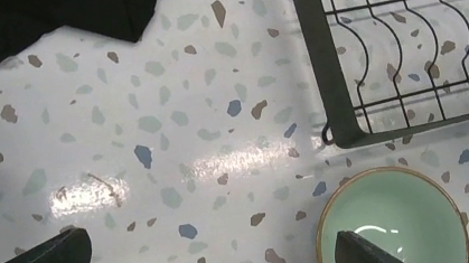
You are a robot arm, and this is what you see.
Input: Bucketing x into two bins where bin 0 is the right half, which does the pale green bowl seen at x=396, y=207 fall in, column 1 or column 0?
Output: column 0
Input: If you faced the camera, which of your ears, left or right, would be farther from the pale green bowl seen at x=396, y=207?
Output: right
